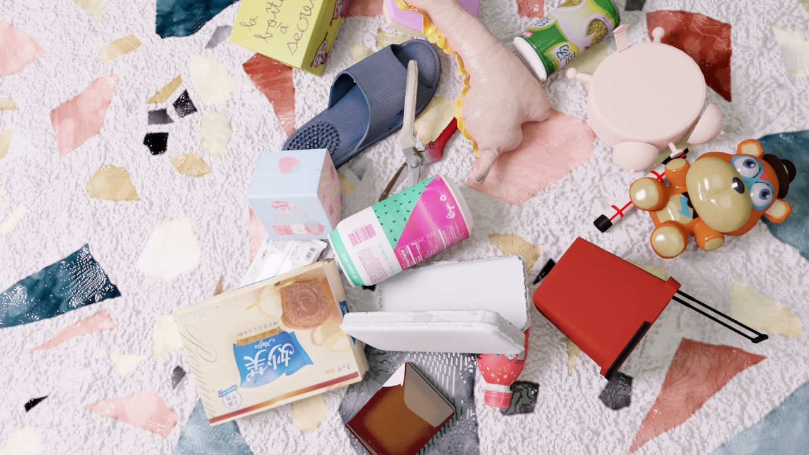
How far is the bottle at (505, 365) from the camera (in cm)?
68.7
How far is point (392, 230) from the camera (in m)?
0.670
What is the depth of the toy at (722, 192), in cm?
66.5
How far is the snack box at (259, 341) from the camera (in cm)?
72.8
